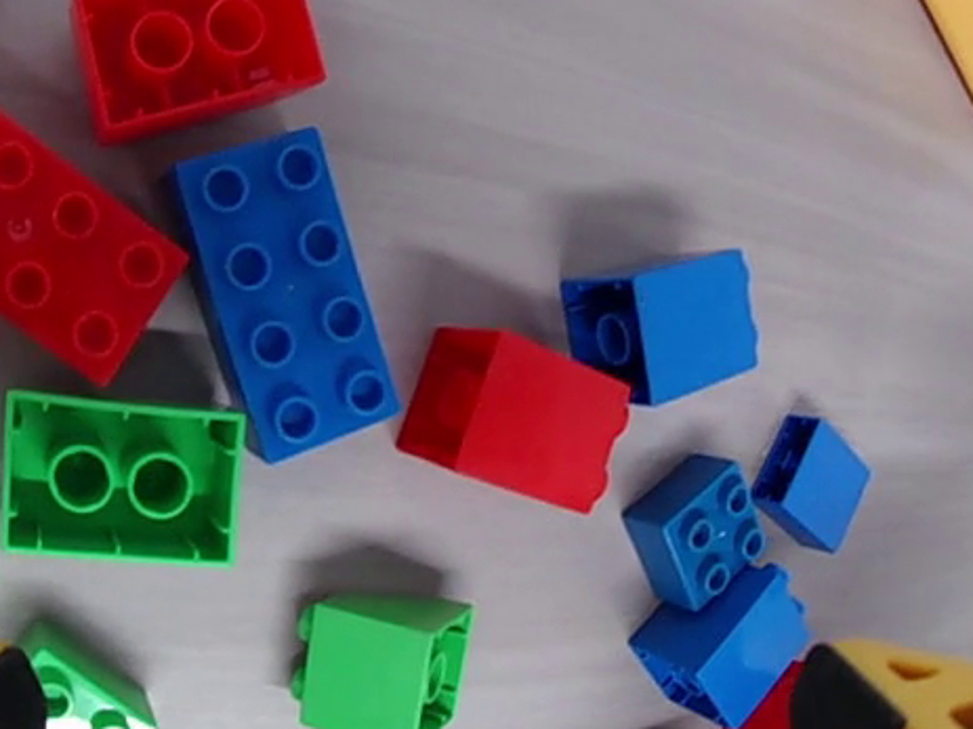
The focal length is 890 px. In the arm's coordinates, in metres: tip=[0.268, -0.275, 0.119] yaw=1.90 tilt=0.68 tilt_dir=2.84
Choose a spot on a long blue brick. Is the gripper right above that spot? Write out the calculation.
Long blue brick: at (284, 295)
Spot straight below the gripper: (213, 554)
Offset right in the image ≈ 0.016 m
Offset up in the image ≈ 0.053 m
Image right, in the arm's axes = (cos(yaw), sin(yaw)) = (cos(1.90), sin(1.90)) = (-0.323, 0.946)
Image up, in the arm's axes = (-sin(yaw), cos(yaw)) = (-0.946, -0.323)
Move = offset right * image right + offset up * image up = 0.016 * (-0.323, 0.946) + 0.053 * (-0.946, -0.323) = (-0.055, -0.002) m
New position = tip + move = (0.268, -0.275) + (-0.055, -0.002) = (0.213, -0.277) m
Length of the move = sqrt((-0.055)^2 + (-0.002)^2) = 0.055 m
Lined up (within 0.02 m)? 0.055 >= 0.02, so no
